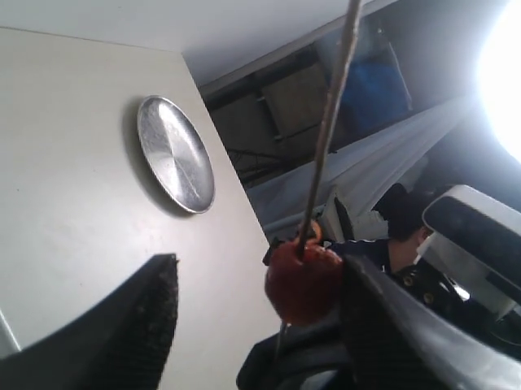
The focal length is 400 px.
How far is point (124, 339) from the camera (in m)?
0.078
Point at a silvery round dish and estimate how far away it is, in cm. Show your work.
Position in the image: (174, 150)
Opposite edges: (147, 97), (204, 211)
Apparent size = √((204 − 147)² + (211 − 97)²) = 127 px
Real size ≈ 20.3 cm
Depth = focal length × real size / apparent size = 400 × 20.3 / 127 = 63.9 cm
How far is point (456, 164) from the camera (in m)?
3.306
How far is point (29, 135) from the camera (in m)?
0.406
